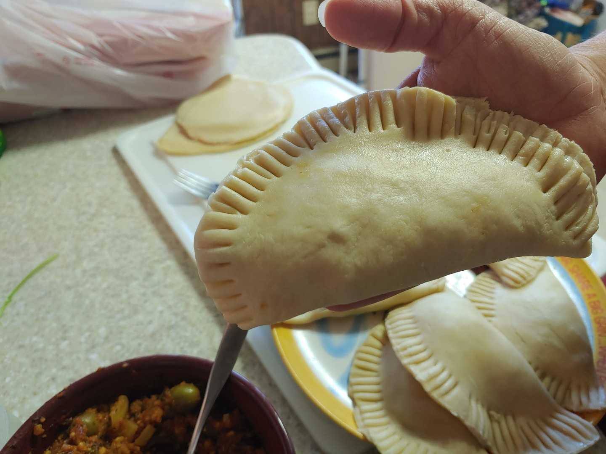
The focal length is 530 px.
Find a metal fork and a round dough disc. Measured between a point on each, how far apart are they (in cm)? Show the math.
Metal fork: at (194, 183), depth ~ 50.9 cm
Round dough disc: at (235, 111), depth ~ 58.1 cm
Difference in the image plane ~ 8.9 cm
Depth difference = 58.1 - 50.9 = 7.2 cm
Distance = sqrt(difference in the image plane**2 + depth difference**2) = sqrt(8.9**2 + 7.2**2) = 11.4 cm
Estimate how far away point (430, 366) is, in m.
0.36
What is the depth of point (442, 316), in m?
0.39
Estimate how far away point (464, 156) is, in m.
0.31
